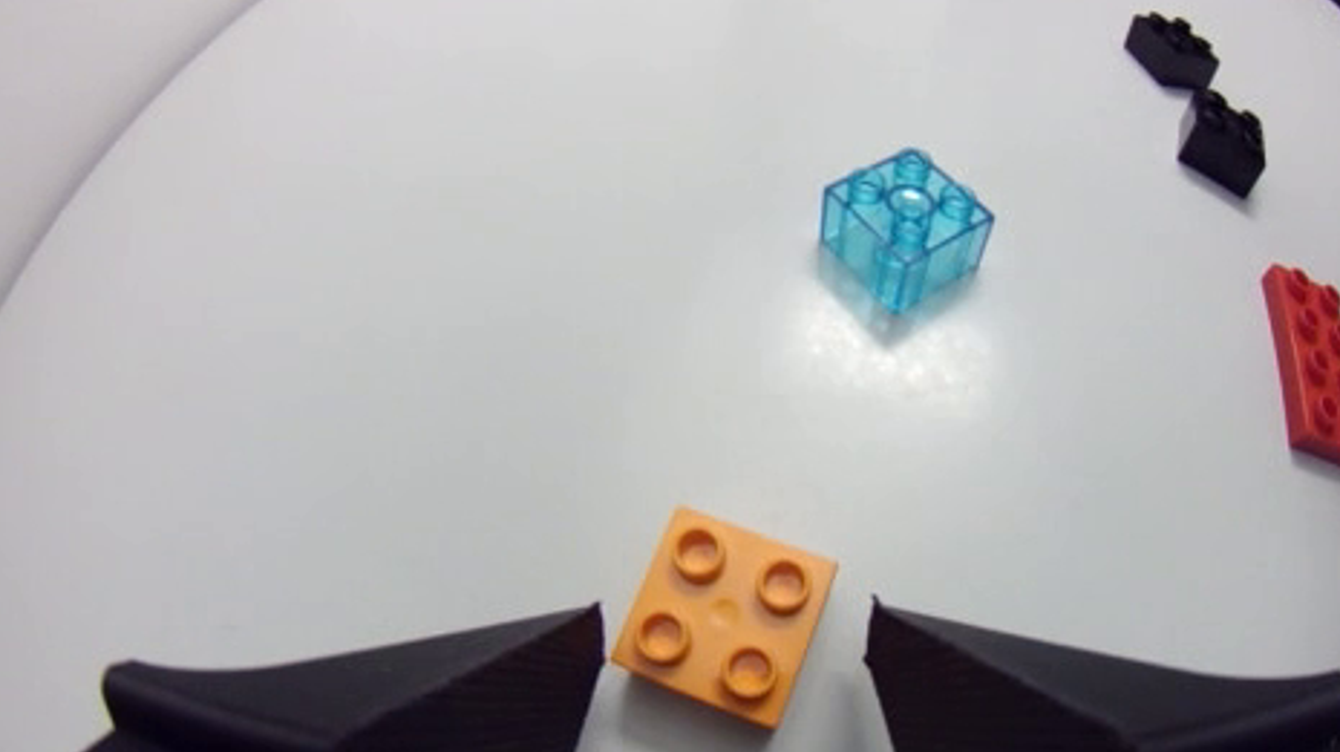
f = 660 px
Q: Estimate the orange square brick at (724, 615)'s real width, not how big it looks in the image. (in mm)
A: 31 mm
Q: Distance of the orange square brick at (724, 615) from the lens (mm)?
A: 109 mm
